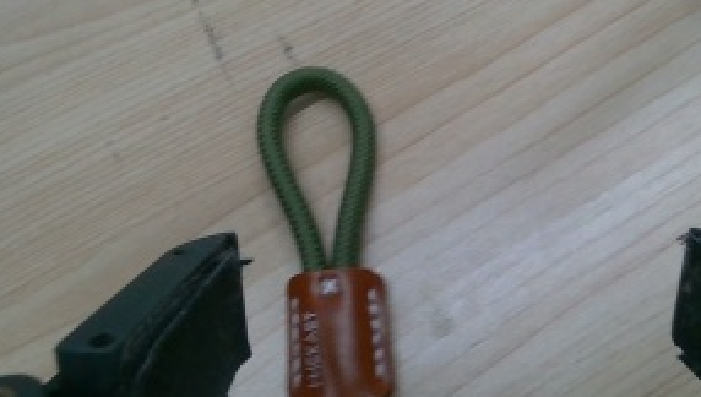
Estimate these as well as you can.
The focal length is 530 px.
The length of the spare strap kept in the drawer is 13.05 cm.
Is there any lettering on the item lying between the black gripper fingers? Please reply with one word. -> Yes
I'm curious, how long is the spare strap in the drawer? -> 13.05 cm
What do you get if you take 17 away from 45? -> 28
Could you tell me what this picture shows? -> A loop of green cord with a reddish-brown leather-like end piece lies on pale wood, with black gripper fingers at the edges of the view.
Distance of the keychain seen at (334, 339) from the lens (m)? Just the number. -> 0.127
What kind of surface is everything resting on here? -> It is a light-coloured wooden surface with visible grain.
